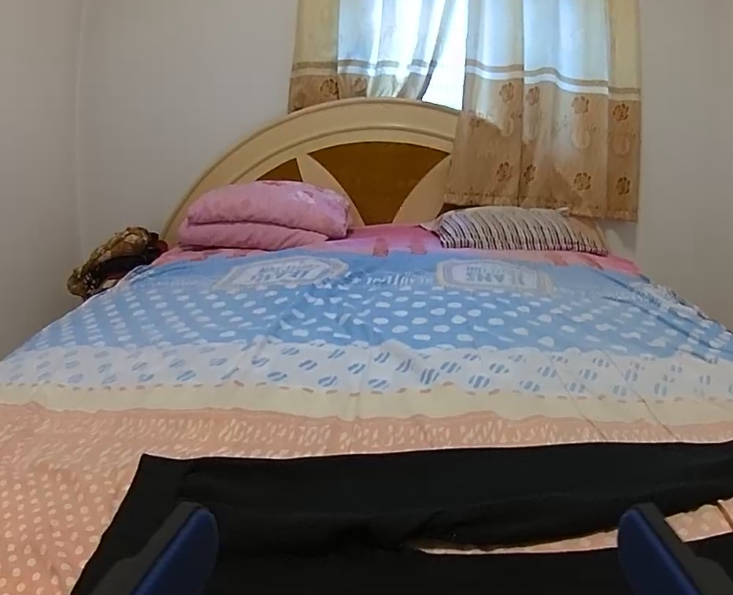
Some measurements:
Point to a striped pillow.
(508, 227)

Which sits in front relative to the camera, the spot at pixel (398, 36) or the bed near (35, 463)? Answer in a sentence.
Of the spot at pixel (398, 36) and the bed near (35, 463), the lower depth value goes to the bed near (35, 463).

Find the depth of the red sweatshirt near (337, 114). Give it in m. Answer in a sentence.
No red sweatshirt in view, so I can't say.

The spot at pixel (413, 55) — depth? Give it in m. Answer in a sentence.
In this image, the depth of the spot at pixel (413, 55) is roughly 1.8 m.

